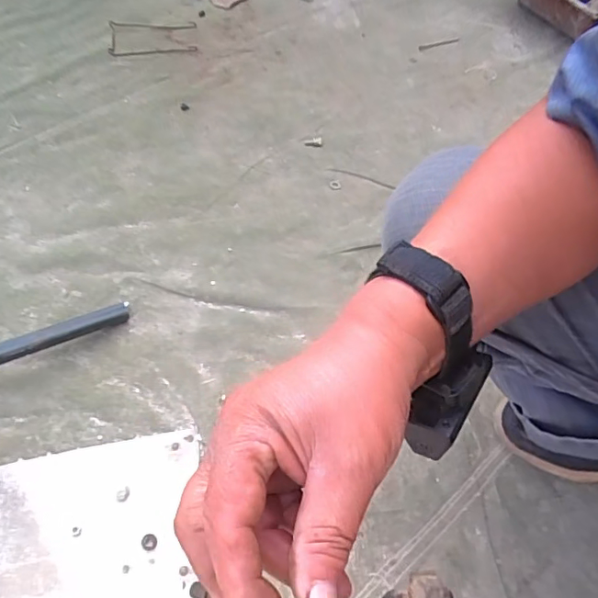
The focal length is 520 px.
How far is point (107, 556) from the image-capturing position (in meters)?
0.543

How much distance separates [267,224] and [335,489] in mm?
633

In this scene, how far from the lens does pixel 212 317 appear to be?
0.712 m

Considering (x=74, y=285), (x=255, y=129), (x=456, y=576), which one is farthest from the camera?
(x=255, y=129)

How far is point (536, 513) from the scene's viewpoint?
587mm

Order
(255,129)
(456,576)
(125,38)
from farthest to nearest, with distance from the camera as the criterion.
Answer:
(125,38), (255,129), (456,576)

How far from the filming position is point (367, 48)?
1.074 metres

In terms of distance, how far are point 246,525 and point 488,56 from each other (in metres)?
1.101

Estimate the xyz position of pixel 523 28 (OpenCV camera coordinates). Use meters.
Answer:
(0.478, -0.579, 1.121)

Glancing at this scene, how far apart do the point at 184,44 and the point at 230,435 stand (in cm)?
105.3

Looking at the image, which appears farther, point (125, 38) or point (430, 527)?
point (125, 38)

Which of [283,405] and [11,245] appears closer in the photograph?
[283,405]

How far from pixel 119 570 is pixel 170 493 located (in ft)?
0.286

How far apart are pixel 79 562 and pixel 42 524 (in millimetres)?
59

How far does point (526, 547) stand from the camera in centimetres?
56.7

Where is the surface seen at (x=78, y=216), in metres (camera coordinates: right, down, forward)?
(-0.344, -0.129, 0.800)

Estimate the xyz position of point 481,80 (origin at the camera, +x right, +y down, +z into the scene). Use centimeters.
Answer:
(35.3, -42.4, 101.5)

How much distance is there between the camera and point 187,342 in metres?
0.690

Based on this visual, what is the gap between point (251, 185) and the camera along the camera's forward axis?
856mm

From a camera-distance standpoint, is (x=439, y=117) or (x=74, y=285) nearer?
(x=74, y=285)

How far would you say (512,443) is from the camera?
0.623 metres

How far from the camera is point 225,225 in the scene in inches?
31.98

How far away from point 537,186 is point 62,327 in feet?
1.867
